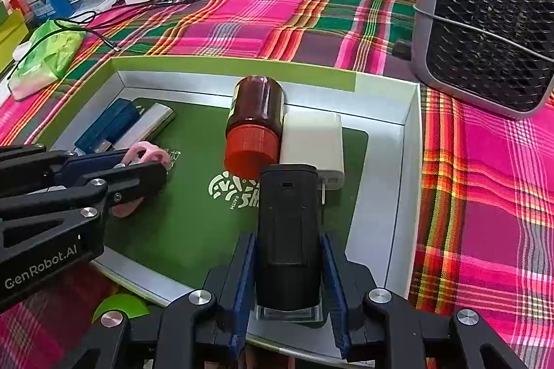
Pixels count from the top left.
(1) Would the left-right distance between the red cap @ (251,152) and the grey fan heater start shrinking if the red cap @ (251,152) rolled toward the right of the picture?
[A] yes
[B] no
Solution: A
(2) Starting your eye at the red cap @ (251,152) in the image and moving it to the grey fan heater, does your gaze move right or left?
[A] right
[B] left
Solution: A
